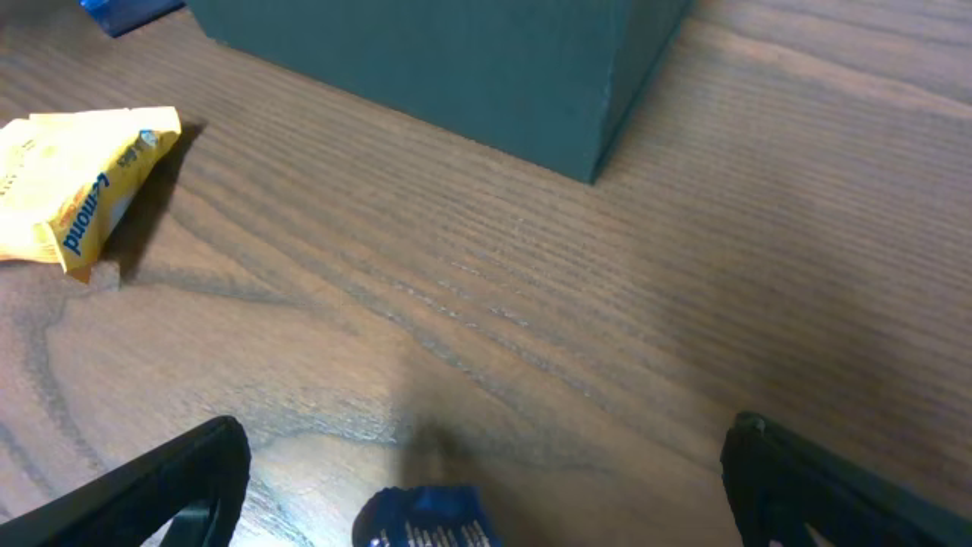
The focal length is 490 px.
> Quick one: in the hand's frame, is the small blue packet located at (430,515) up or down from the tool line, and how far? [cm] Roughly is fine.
down 3
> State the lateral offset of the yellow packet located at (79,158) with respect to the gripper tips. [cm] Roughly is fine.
left 15
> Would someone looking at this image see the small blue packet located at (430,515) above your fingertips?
no
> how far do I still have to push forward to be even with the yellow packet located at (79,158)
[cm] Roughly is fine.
10
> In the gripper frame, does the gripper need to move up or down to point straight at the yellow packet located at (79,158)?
up
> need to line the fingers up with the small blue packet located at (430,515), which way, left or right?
left
